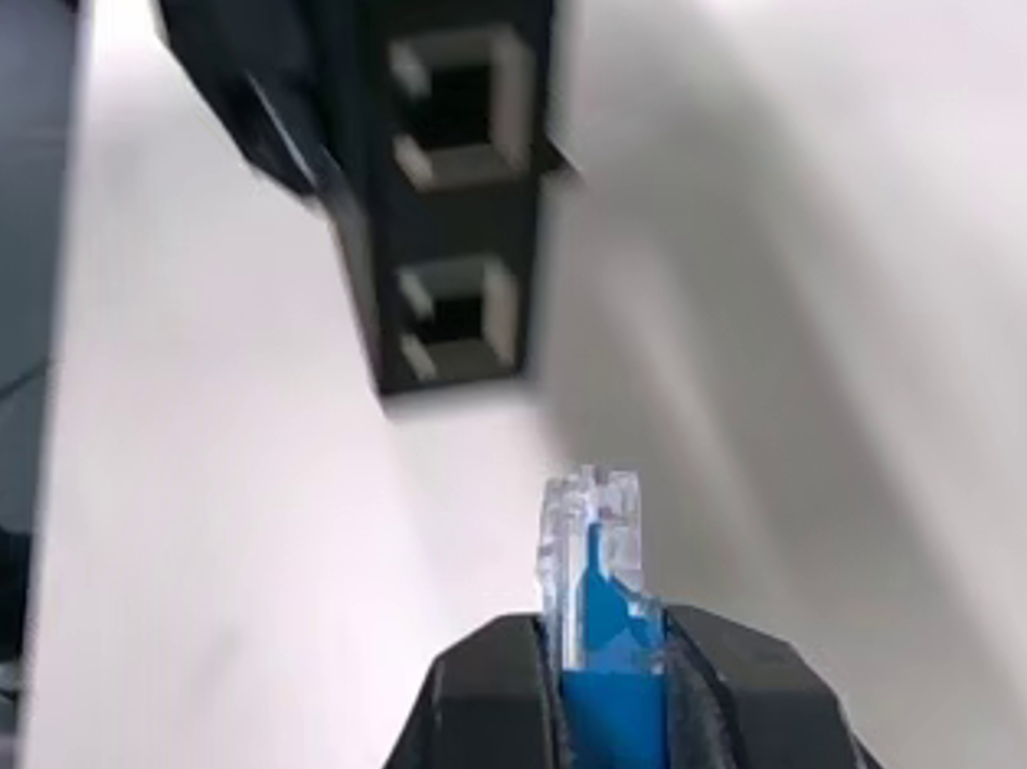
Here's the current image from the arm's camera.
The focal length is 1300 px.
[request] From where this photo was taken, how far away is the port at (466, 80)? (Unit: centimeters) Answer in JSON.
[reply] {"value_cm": 12}
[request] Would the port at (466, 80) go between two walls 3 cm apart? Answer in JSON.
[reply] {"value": true}
